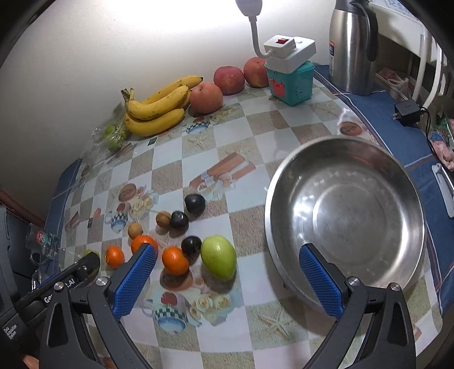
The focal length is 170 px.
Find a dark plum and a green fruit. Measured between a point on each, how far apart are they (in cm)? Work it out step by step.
Dark plum: pixel (191, 245), depth ≈ 20.3 cm
Green fruit: pixel (218, 257), depth ≈ 17.4 cm
Offset across the image ≈ 3.4 cm
Depth offset = 20.3 − 17.4 = 2.9 cm
Distance = √(offset across the image² + depth offset²) = √(3.4² + 2.9²) = 4.5 cm
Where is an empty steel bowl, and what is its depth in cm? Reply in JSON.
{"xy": [345, 211], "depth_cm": 18.6}
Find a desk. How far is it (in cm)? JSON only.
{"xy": [255, 130], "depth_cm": 28.4}
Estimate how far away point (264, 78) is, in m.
0.324
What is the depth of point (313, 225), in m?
0.193
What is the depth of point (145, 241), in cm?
21.5
